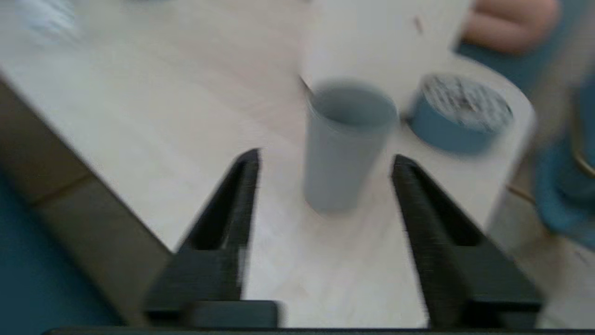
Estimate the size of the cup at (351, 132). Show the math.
Real span ≈ 13.5 cm
Edge pixels: (345, 212), (355, 82)
Span in pixels = √((355 - 345)² + (212 - 82)²) = 130 px
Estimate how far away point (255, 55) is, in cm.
60.7
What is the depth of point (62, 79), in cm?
48.8
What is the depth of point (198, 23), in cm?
71.0
